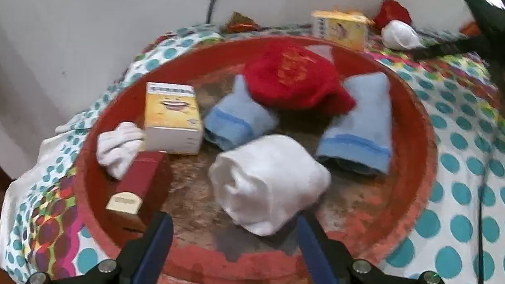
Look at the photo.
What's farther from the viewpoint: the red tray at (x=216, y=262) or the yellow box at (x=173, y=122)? yellow box
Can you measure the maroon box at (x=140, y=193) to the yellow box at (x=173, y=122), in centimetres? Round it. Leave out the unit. 7
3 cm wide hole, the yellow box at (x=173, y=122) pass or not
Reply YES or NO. NO
